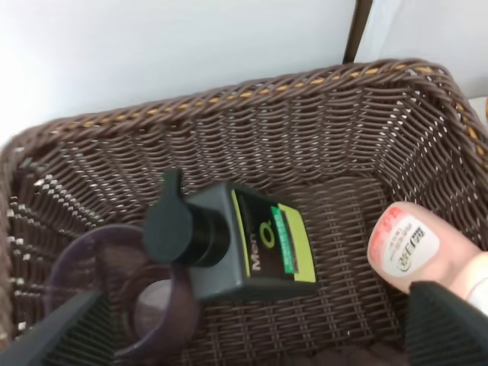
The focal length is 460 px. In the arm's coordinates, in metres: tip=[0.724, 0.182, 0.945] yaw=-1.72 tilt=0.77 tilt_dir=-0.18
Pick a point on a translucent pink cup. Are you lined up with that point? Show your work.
Translucent pink cup: at (114, 293)
Where the gripper would land if lowered vertically: (244, 339)
Gap right in the image ≈ -0.093 m
Gap up in the image ≈ 0.034 m
Image right, in the arm's axes = (cos(yaw), sin(yaw)) = (cos(-1.72), sin(-1.72)) = (-0.149, -0.989)
Image up, in the arm's axes = (-sin(yaw), cos(yaw)) = (0.989, -0.149)
Move = gap right * image right + gap up * image up = -0.093 * (-0.149, -0.989) + 0.034 * (0.989, -0.149) = (0.047, 0.087) m
Goal = tip + move = (0.724, 0.182) + (0.047, 0.087) = (0.771, 0.269) m
Length of the move = sqrt(0.047^2 + 0.087^2) = 0.099 m
Lined up (within 0.02 m)? 0.099 >= 0.02, so no
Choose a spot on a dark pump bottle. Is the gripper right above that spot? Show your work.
Dark pump bottle: at (229, 241)
Where the gripper would land if lowered vertically: (244, 339)
Gap right in the image ≈ -0.010 m
Gap up in the image ≈ 0.044 m
Image right, in the arm's axes = (cos(yaw), sin(yaw)) = (cos(-1.72), sin(-1.72)) = (-0.149, -0.989)
Image up, in the arm's axes = (-sin(yaw), cos(yaw)) = (0.989, -0.149)
Move = gap right * image right + gap up * image up = -0.010 * (-0.149, -0.989) + 0.044 * (0.989, -0.149) = (0.045, 0.003) m
Goal = tip + move = (0.724, 0.182) + (0.045, 0.003) = (0.769, 0.185) m
Length of the move = sqrt(0.045^2 + 0.003^2) = 0.045 m
Lined up (within 0.02 m)? 0.045 >= 0.02, so no
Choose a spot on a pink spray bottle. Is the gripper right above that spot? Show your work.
Pink spray bottle: at (415, 247)
Where the gripper would land if lowered vertically: (244, 339)
Gap right in the image ≈ 0.101 m
Gap up in the image ≈ 0.049 m
Image right, in the arm's axes = (cos(yaw), sin(yaw)) = (cos(-1.72), sin(-1.72)) = (-0.149, -0.989)
Image up, in the arm's axes = (-sin(yaw), cos(yaw)) = (0.989, -0.149)
Move = gap right * image right + gap up * image up = 0.101 * (-0.149, -0.989) + 0.049 * (0.989, -0.149) = (0.033, -0.107) m
Goal = tip + move = (0.724, 0.182) + (0.033, -0.107) = (0.757, 0.075) m
Length of the move = sqrt(0.033^2 + (-0.107)^2) = 0.112 m
Lined up (within 0.02 m)? 0.112 >= 0.02, so no
